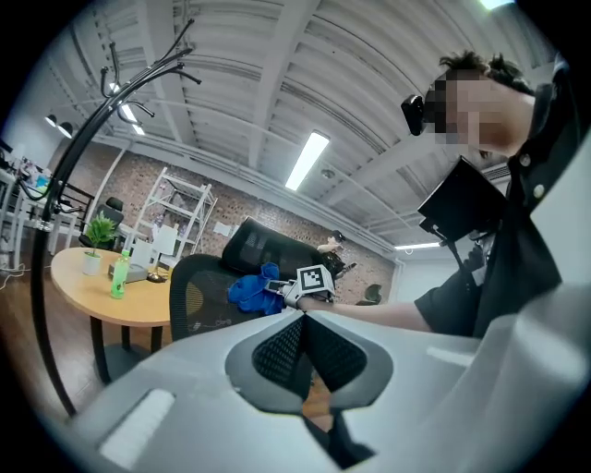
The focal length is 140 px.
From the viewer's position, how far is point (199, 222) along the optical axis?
226.7cm

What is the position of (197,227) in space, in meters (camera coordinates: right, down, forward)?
(-1.924, -0.222, 2.300)

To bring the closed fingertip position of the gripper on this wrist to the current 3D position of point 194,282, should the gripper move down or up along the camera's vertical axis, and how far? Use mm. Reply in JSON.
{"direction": "down", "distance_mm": 41}

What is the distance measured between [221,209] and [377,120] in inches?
113.72

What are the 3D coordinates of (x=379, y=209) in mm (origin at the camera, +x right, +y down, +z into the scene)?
(1729, -647, 2710)

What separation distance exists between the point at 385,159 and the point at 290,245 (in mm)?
1919

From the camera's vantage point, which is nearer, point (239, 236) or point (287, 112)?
point (239, 236)

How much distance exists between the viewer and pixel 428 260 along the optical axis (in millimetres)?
3013

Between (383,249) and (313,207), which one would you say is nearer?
(313,207)

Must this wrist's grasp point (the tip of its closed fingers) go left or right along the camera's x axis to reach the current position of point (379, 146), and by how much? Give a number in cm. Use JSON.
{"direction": "right", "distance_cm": 107.0}

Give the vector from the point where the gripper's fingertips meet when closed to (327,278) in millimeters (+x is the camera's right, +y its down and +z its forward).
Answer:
(59, 39, 209)

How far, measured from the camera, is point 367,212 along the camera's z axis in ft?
9.93

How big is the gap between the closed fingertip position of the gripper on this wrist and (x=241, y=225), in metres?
0.27

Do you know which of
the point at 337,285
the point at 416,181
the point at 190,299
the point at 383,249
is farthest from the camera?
the point at 383,249

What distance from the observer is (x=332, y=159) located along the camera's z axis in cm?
202.9

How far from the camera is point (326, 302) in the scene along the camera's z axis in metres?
0.32

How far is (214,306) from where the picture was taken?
0.925 ft

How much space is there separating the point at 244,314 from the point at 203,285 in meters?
0.13

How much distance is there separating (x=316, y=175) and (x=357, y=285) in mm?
2974

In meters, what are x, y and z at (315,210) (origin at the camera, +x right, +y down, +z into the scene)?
(0.348, -0.623, 2.915)

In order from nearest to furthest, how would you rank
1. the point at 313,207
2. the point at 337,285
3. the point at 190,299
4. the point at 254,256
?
the point at 190,299 → the point at 254,256 → the point at 313,207 → the point at 337,285

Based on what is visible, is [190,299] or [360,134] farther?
[360,134]

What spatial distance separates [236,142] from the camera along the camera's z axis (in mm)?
2138

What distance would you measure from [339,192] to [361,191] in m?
0.44

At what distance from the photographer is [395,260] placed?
363.2cm

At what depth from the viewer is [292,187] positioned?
7.120 ft

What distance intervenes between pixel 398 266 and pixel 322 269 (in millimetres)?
4808
